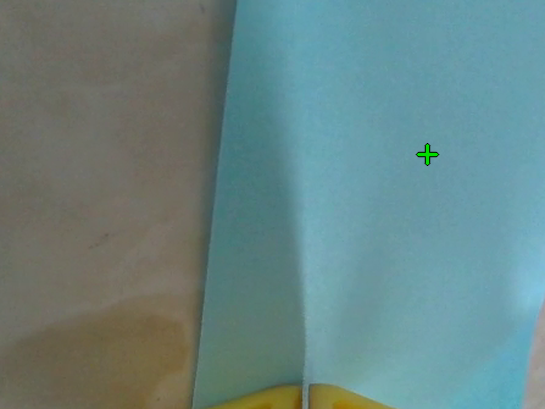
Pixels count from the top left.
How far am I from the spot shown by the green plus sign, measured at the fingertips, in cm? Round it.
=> Roughly 5 cm.
